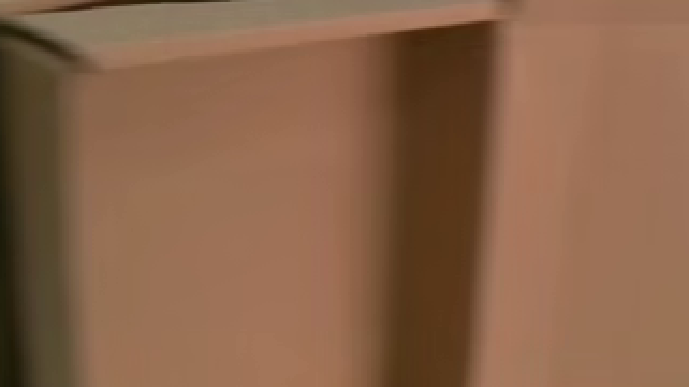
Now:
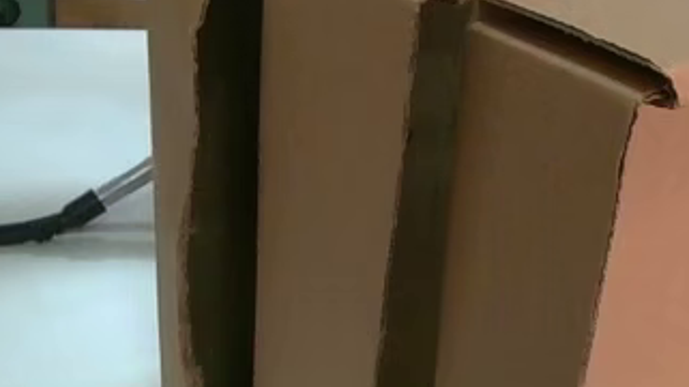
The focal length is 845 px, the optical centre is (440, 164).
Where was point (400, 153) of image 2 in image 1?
out of view
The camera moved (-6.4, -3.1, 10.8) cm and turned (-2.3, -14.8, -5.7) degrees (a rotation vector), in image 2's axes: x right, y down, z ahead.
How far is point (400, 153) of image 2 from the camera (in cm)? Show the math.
Same point in image 1: out of view, so can't triangulate
Estimated depth ≈ 16.7 cm
